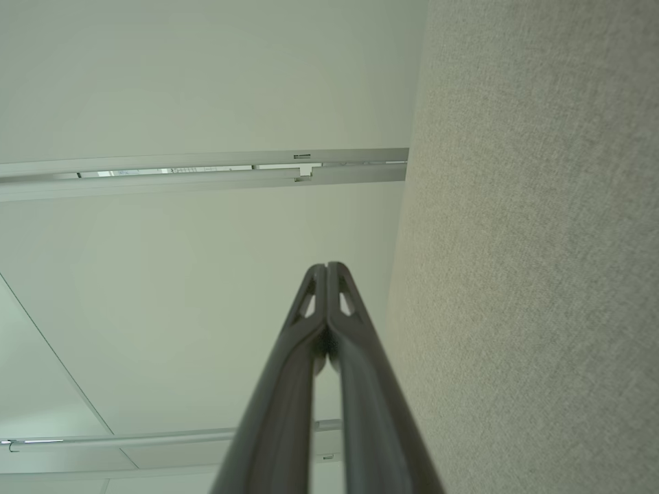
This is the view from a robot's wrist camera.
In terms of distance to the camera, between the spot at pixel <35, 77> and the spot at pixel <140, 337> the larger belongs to the spot at pixel <140, 337>.
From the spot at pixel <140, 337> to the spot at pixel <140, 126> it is 0.575m.
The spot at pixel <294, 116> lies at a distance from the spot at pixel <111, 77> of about 0.335m.
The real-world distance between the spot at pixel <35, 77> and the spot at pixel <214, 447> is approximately 1.215m.
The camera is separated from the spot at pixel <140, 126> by 0.635m.
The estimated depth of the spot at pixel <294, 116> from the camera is 0.661m.
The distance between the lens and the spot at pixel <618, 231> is 0.135m.
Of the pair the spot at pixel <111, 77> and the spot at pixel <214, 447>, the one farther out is the spot at pixel <214, 447>.
